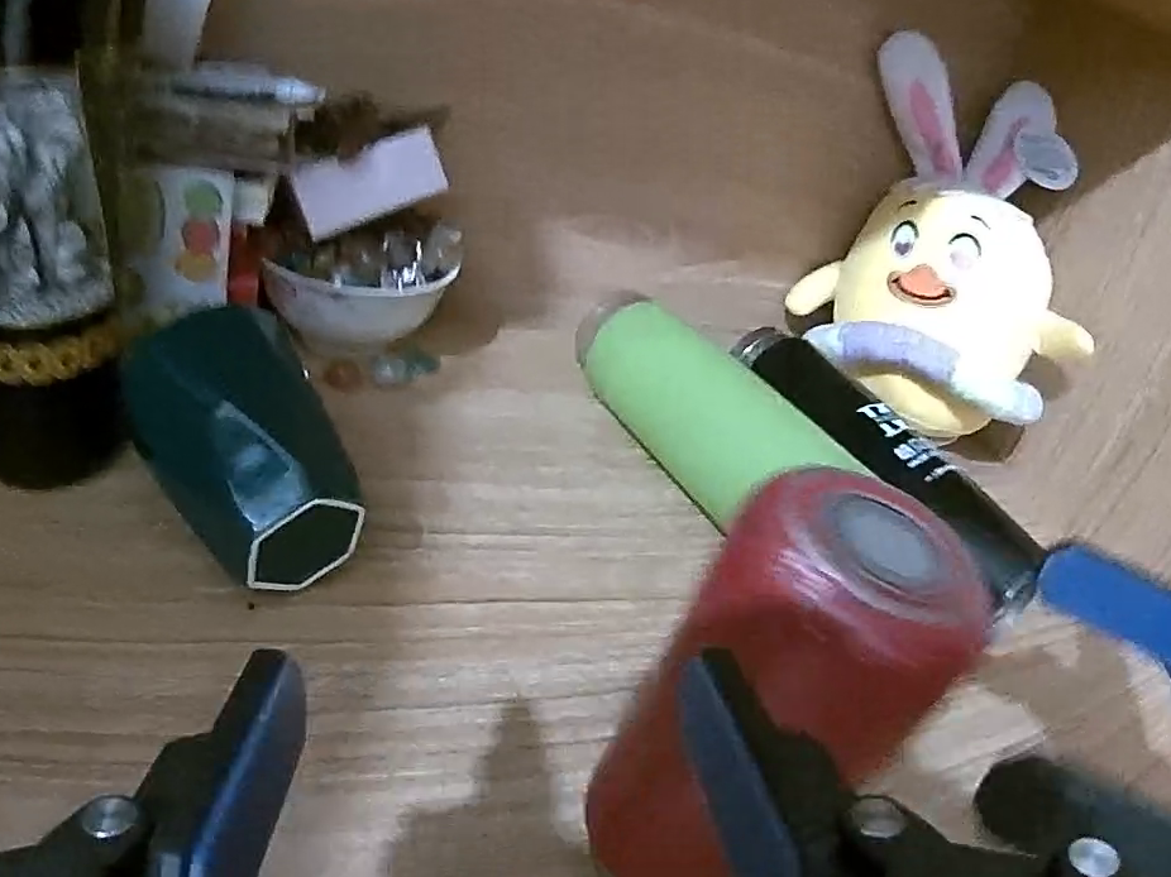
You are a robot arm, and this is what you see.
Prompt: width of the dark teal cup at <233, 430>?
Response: 61 millimeters

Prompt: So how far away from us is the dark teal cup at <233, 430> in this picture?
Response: 242 millimeters

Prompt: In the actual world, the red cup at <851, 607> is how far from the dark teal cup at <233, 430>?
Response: 192 millimeters

